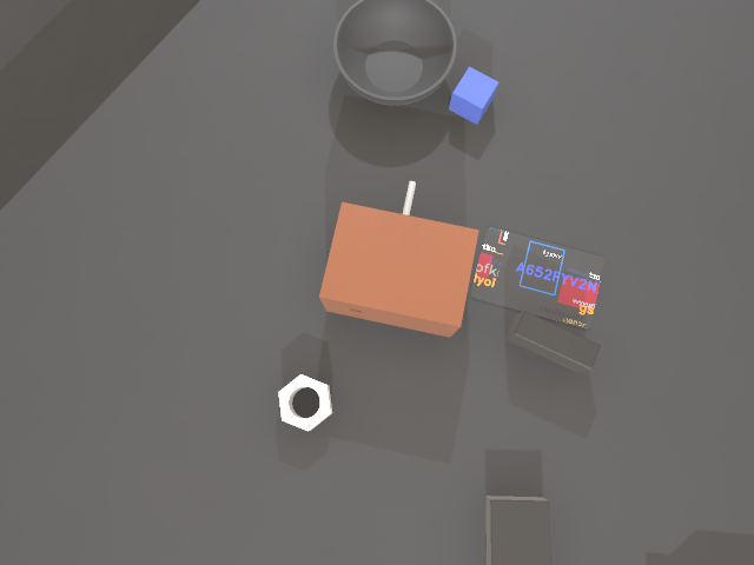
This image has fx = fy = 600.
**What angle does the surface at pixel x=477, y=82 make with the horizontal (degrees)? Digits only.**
0

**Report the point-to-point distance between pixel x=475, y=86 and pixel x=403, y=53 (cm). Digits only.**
6.8

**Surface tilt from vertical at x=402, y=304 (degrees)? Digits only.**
90

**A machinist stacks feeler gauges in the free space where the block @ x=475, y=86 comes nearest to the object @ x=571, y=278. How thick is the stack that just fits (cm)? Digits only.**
8.0

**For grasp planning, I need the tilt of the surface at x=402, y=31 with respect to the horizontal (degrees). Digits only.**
36

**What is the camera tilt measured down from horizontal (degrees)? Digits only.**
78

